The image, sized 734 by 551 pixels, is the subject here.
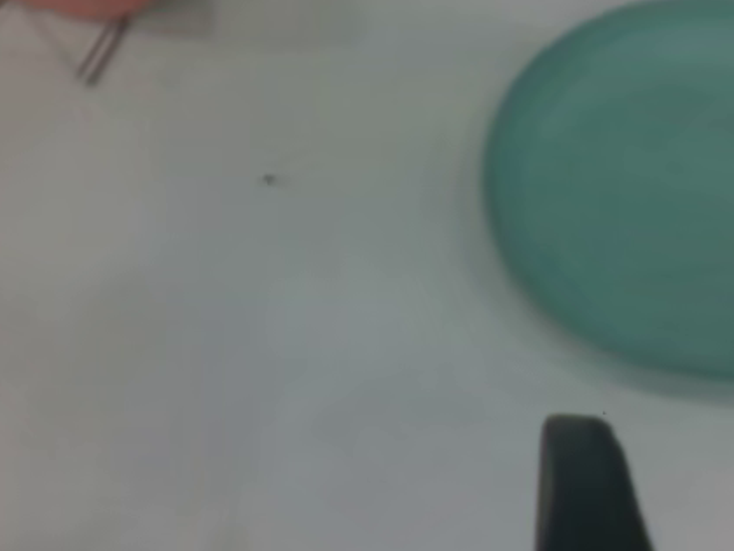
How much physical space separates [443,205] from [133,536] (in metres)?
0.205

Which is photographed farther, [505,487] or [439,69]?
[439,69]

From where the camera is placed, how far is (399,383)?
474 mm

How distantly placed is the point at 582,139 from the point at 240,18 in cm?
20.9

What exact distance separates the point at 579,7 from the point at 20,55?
31.4 centimetres

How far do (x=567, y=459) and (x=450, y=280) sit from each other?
0.379 m

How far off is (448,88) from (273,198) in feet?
0.347

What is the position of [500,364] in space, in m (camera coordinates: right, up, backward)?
(0.059, -0.039, -0.469)

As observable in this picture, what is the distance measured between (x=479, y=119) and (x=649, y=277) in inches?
4.73

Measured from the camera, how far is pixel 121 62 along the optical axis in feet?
1.937

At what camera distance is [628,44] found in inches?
20.35

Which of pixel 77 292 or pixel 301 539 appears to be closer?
pixel 301 539

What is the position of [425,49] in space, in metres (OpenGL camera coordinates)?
(0.031, 0.119, -0.554)

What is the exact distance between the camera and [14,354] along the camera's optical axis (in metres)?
0.521

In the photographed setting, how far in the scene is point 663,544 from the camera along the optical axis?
423mm

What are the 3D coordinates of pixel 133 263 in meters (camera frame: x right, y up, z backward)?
(-0.116, 0.006, -0.530)

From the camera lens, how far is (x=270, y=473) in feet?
1.534

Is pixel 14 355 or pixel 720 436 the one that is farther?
pixel 14 355

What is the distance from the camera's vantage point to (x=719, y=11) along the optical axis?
51.2cm

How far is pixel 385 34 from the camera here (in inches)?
22.20

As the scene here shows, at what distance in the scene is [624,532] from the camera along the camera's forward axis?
3.94 inches
